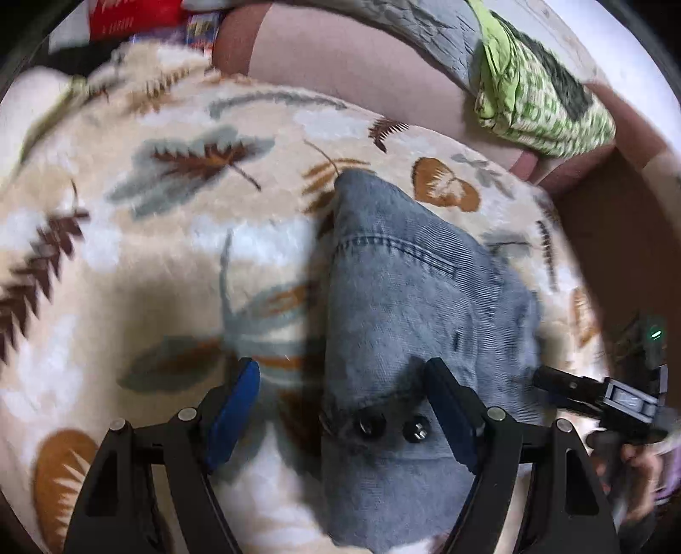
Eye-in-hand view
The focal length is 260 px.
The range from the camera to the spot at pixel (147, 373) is 117 mm.
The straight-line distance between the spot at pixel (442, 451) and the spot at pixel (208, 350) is 140 mm.
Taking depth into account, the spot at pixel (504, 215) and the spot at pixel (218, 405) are 450 mm apart.
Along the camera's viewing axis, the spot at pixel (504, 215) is 354 mm out.
